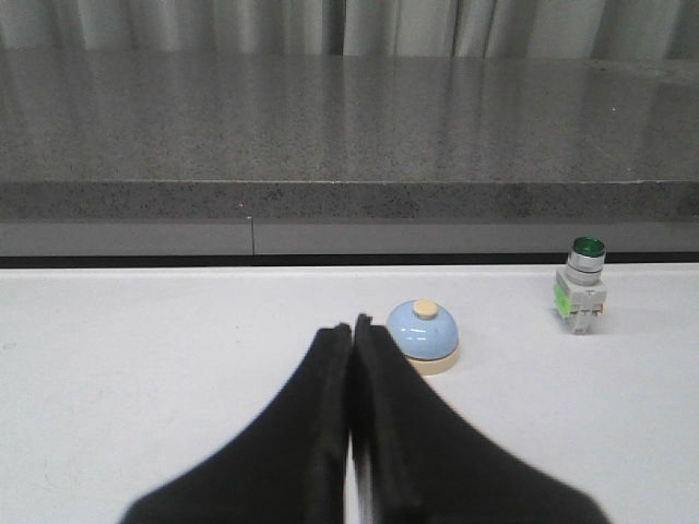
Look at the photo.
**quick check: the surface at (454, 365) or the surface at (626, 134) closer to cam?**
the surface at (454, 365)

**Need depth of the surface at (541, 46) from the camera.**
~1.130 metres

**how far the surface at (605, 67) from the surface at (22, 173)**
~0.956 metres

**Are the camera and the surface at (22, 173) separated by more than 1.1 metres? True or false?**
false

